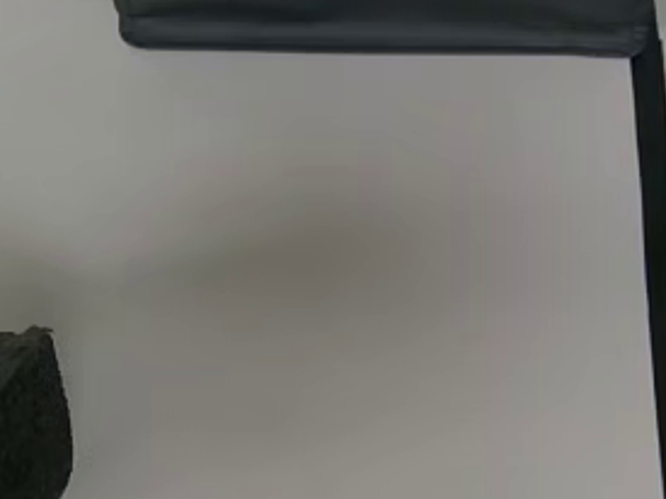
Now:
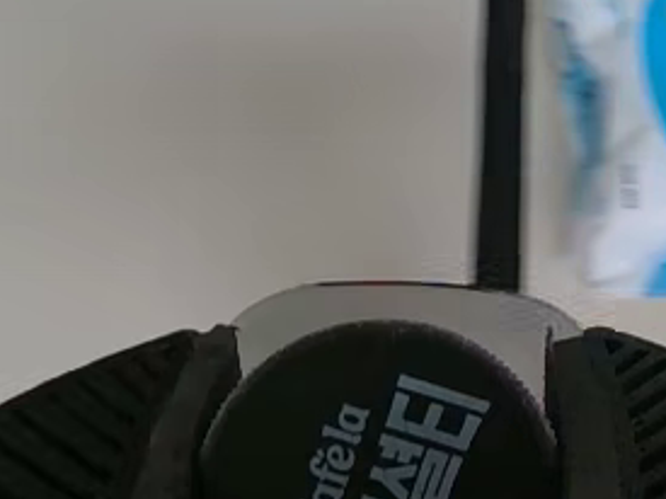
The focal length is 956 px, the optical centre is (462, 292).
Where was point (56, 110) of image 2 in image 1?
[327, 178]
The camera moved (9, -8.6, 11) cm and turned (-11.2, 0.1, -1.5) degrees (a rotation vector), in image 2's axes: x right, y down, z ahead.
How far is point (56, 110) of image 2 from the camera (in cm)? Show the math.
Match in image 1: (327, 178)
Lens distortion: small
Without the rotation = (327, 178) rotated by (11.2, -0.1, 1.5) degrees = (325, -22)
Disparity in x = 325 - 56 = 269 px
Pixels from centre = 325 - 462 = -137 px
Depth = (focal length * move right - pixels from centre * move ahead) / disparity = (956 * 9 - (-137) * 11) / 269 = (8604 - (-1507)) / 269 = 10111 / 269 = 37.6 cm
